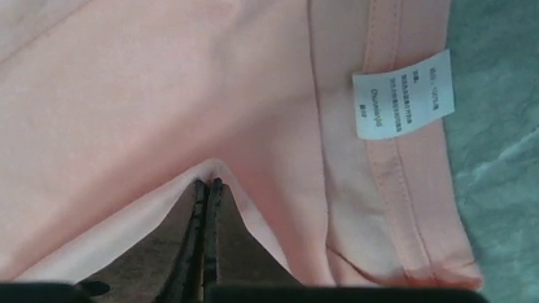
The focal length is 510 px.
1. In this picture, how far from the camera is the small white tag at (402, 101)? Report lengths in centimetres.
18 cm.
